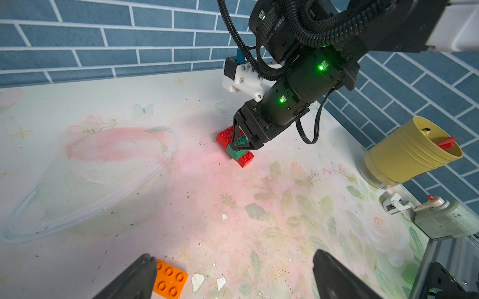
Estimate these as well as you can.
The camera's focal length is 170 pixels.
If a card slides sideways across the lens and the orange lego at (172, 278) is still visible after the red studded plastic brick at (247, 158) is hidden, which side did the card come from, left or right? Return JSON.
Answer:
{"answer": "right"}
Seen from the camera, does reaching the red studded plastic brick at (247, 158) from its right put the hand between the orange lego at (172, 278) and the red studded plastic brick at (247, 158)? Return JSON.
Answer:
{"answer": "no"}
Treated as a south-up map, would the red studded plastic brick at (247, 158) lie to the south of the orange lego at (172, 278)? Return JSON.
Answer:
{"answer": "yes"}
